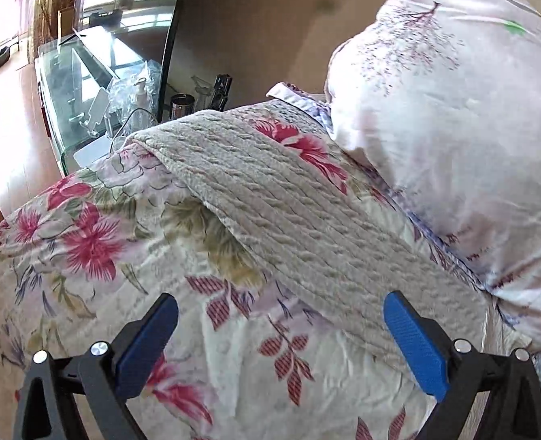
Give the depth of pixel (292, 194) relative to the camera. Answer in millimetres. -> ~204 millimetres.
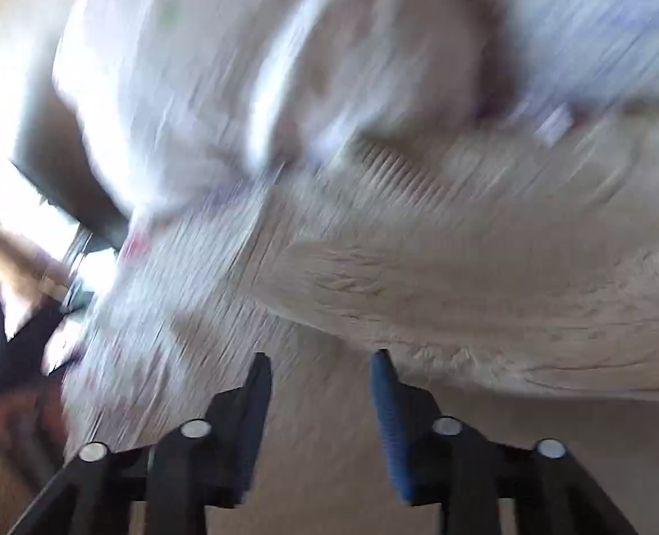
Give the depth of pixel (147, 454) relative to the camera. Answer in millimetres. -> ~67 millimetres.
